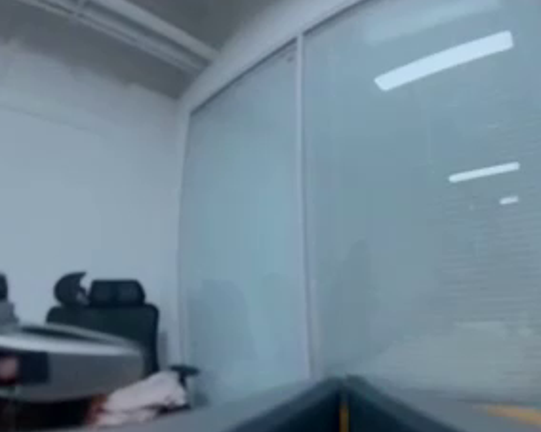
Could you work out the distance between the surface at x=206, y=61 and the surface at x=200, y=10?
approx. 0.89 metres
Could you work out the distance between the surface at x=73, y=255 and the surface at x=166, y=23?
approx. 1.71 metres
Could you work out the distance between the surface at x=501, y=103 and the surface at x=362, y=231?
approx. 0.63 metres
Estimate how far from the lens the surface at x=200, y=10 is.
approx. 2.63 metres
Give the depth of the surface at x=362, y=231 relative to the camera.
approx. 0.98 metres
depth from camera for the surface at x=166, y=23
approx. 1.96 metres
